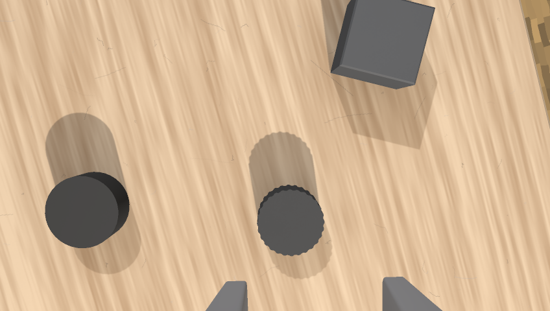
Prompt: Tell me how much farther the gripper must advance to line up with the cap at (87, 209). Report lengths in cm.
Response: 10.5 cm from the fingertips.

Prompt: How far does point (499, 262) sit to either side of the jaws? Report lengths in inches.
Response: 4.5 in to the right, roughly.

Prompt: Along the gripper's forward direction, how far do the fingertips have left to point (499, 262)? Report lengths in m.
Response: Something like 0.127 m.

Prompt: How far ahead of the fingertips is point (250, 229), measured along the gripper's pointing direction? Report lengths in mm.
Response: 126 mm forward.

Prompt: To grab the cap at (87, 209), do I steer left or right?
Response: Left, I think.

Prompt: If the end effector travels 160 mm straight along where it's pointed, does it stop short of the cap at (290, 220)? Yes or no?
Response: No.

